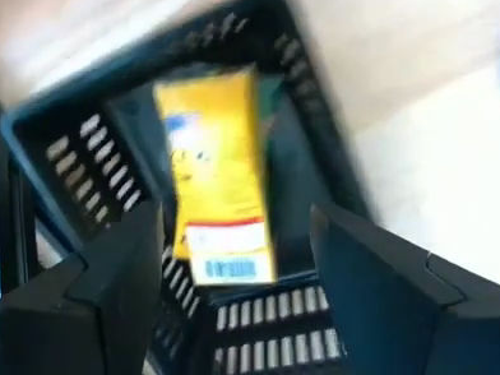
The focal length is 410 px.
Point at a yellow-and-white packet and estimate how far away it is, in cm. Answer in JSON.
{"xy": [216, 171], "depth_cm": 16.7}
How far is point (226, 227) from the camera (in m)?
0.176
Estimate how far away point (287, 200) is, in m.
0.200
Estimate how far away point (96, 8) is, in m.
0.183
